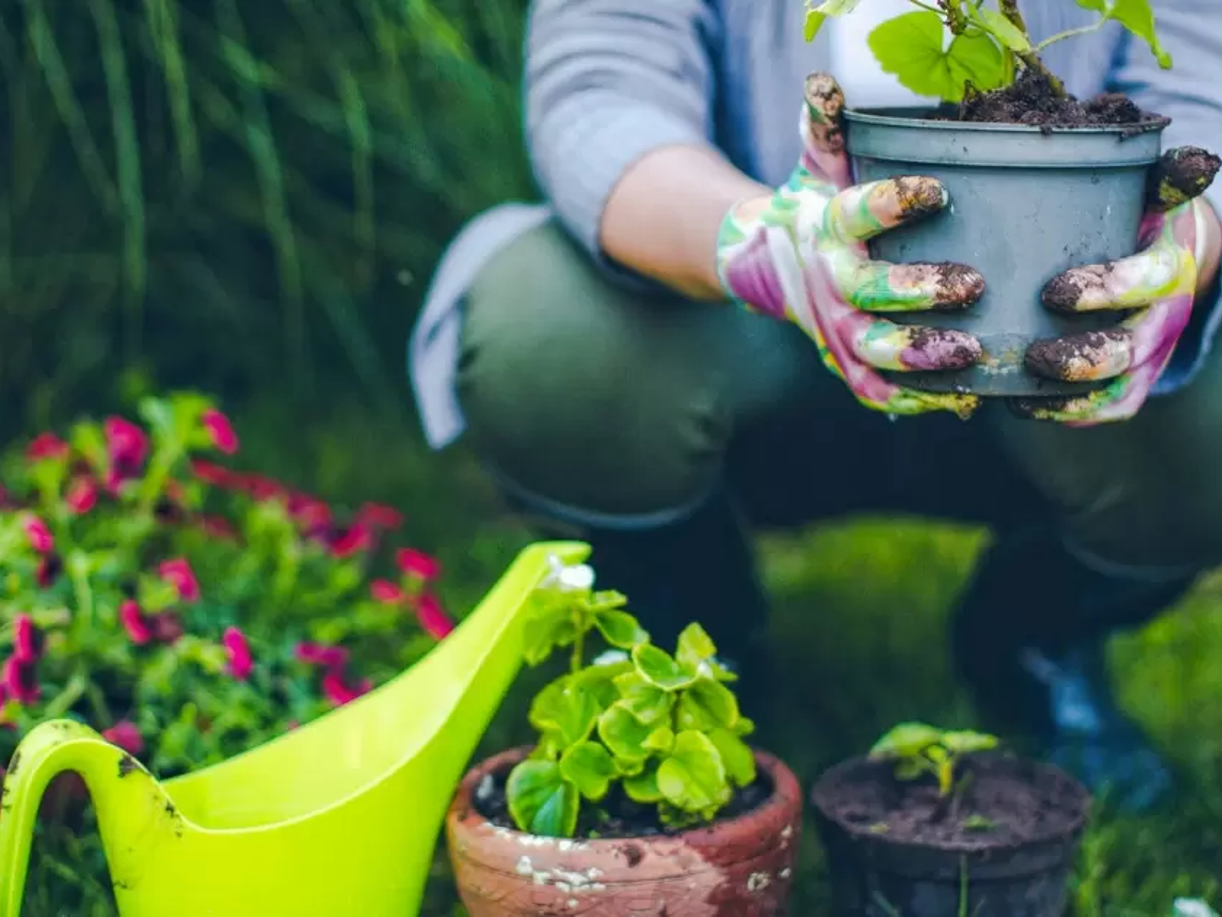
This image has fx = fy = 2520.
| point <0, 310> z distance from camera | 1.82 metres |
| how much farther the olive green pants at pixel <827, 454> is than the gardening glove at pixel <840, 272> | 0.31 metres |
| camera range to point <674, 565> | 1.44 metres |
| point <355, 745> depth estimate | 1.25 metres |
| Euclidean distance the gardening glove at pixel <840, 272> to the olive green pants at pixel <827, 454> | 0.32 metres |
